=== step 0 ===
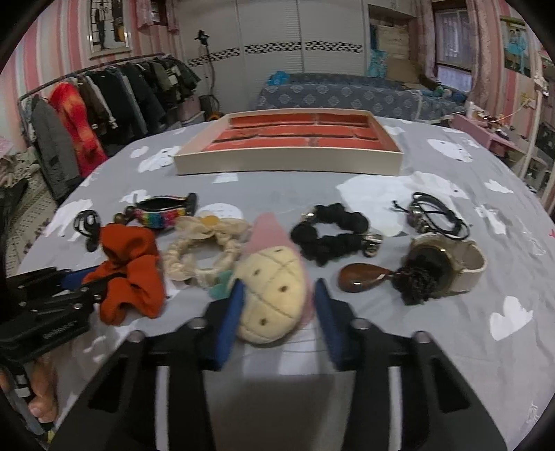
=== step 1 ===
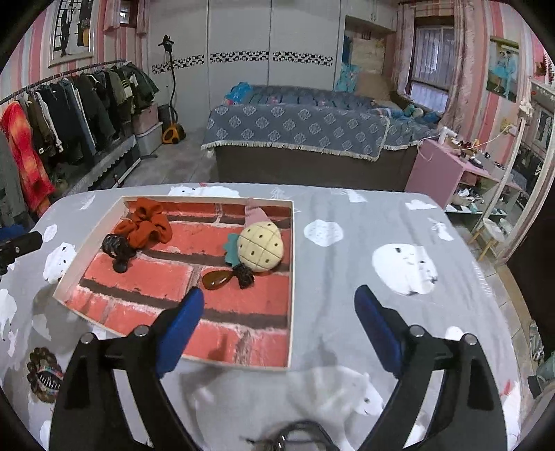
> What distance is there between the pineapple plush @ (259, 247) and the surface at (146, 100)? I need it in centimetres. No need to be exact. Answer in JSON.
{"estimate_cm": 258}
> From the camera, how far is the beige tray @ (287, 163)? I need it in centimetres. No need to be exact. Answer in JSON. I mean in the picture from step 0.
{"estimate_cm": 27}
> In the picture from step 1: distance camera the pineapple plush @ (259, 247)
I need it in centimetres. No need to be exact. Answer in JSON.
{"estimate_cm": 25}
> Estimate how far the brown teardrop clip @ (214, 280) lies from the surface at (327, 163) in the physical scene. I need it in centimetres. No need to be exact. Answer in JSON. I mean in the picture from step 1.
{"estimate_cm": 146}
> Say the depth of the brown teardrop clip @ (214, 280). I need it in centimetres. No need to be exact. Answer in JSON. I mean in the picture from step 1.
{"estimate_cm": 24}
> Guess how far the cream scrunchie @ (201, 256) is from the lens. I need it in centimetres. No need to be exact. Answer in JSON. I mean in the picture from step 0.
{"estimate_cm": 18}
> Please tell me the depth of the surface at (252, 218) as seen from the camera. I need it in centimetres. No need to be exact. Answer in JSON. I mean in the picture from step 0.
{"estimate_cm": 21}
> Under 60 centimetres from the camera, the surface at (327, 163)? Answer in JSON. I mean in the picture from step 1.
{"estimate": false}
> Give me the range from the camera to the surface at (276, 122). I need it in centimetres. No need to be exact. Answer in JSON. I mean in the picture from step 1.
{"estimate_cm": 130}
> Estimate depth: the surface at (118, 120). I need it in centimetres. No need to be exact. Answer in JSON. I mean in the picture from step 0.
{"estimate_cm": 114}
